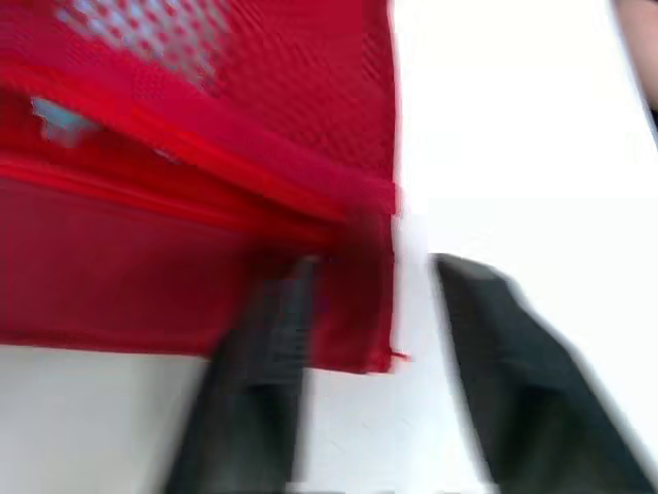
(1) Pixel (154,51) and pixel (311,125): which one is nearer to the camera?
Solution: pixel (154,51)
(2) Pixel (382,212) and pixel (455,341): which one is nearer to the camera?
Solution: pixel (455,341)
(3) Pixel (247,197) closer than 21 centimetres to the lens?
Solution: yes
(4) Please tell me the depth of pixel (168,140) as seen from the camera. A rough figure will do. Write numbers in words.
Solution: nine centimetres
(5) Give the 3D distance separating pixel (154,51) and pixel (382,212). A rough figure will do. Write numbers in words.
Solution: seven centimetres
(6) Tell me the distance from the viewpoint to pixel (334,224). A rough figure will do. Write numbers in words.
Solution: eleven centimetres
